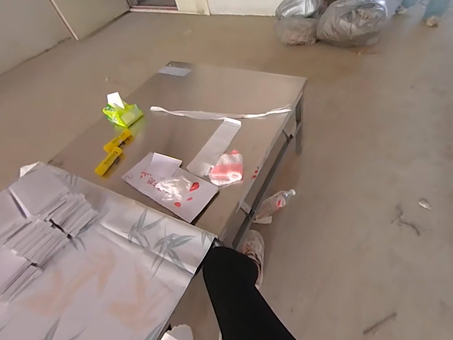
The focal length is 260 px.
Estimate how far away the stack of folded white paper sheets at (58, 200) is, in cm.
67.0
